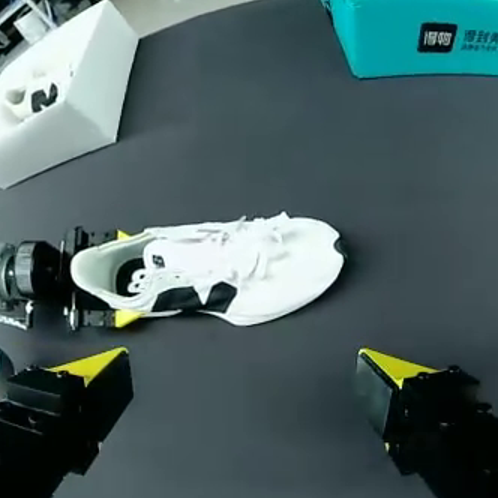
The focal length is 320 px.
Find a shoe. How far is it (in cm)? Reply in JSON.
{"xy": [215, 273], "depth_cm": 29.9}
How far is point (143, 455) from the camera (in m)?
0.344
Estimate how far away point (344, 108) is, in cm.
39.7
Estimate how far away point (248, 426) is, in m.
0.324
